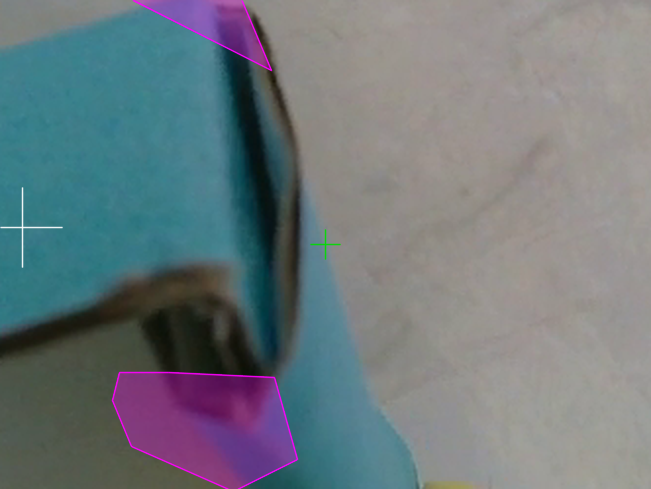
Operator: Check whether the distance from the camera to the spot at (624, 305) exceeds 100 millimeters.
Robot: Yep.
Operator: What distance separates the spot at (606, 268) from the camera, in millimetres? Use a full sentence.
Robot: The spot at (606, 268) lies at roughly 308 millimeters from the camera.
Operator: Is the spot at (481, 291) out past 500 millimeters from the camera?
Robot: Nope.
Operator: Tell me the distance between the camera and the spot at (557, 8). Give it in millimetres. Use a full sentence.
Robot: The picture puts the spot at (557, 8) at a depth of 317 millimeters.
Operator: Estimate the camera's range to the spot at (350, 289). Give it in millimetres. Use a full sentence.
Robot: The picture puts the spot at (350, 289) at a depth of 286 millimeters.
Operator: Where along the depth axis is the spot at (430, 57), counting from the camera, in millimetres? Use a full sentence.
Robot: Relative to the camera, the spot at (430, 57) sits at a depth of 303 millimeters.
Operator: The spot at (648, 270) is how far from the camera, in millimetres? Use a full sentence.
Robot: Looking through the camera, the spot at (648, 270) is about 311 millimeters away.
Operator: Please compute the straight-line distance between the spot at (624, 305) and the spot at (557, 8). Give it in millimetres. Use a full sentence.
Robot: The real-world distance between the spot at (624, 305) and the spot at (557, 8) is approximately 128 millimeters.
